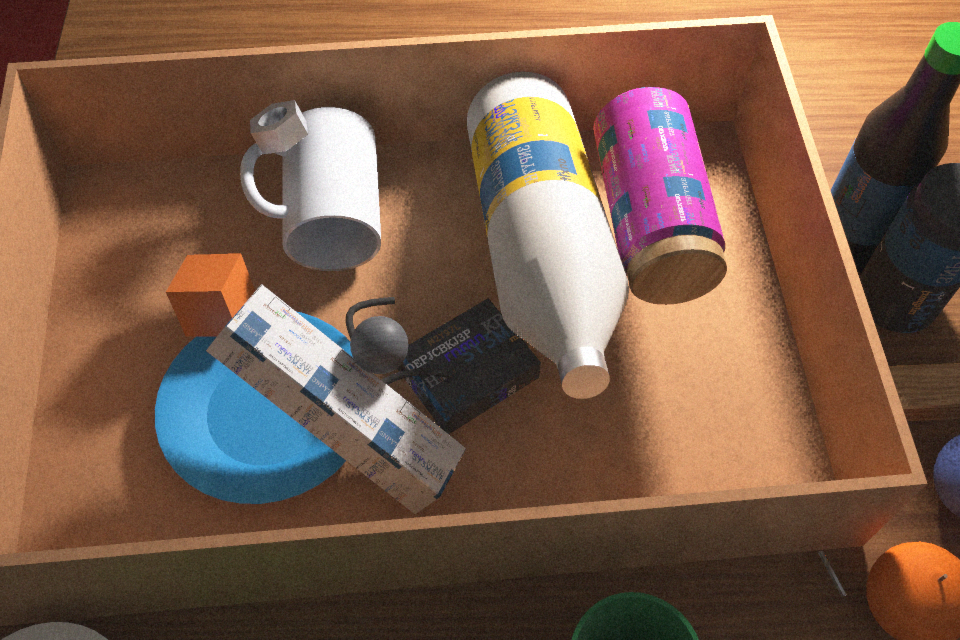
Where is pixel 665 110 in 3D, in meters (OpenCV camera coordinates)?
(0.132, -0.150, 0.742)

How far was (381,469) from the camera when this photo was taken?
2.326ft

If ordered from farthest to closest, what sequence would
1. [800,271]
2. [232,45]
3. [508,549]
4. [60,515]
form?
[232,45], [800,271], [60,515], [508,549]

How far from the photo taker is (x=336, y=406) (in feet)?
2.268

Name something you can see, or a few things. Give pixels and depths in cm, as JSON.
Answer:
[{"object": "box", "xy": [473, 364], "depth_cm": 77.3}]

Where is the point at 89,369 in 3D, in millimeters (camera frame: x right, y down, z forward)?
(-300, 38, 798)

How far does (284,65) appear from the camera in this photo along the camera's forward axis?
81.9 centimetres

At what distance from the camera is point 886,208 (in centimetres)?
77.6

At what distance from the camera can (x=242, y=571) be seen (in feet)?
2.138

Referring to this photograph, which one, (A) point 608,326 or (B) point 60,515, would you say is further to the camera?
(B) point 60,515

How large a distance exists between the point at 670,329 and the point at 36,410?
0.489 meters

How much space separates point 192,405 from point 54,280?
17.3 cm

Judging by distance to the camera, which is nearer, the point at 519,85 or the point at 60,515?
the point at 60,515

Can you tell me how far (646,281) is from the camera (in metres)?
0.706

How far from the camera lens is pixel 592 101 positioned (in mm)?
890

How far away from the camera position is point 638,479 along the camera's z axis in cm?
75.6

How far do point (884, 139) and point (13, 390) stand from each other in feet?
2.110

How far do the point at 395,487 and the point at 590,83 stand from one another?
0.381 metres
